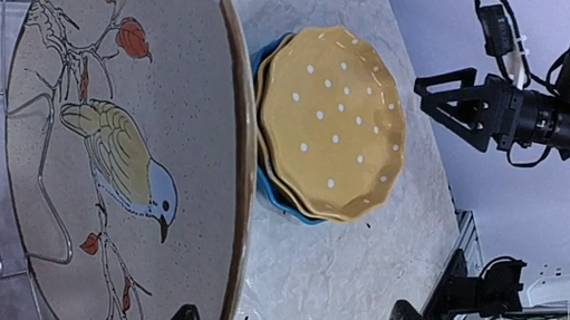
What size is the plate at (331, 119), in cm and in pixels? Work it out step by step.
Physical size ≈ 19.1 cm
Edges: (304, 29), (361, 214)
Apparent size = sqrt((361 - 304)^2 + (214 - 29)^2) = 194 px
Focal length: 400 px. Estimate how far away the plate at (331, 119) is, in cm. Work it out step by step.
Depth = focal length * physical size / apparent size = 400 * 19.1 / 194 = 39.4 cm
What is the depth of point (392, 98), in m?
0.442
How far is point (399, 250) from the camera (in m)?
0.536
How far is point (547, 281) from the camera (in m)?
0.485
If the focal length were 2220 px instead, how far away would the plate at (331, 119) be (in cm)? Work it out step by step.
Depth = focal length * physical size / apparent size = 2220 * 19.1 / 194 = 218.6 cm
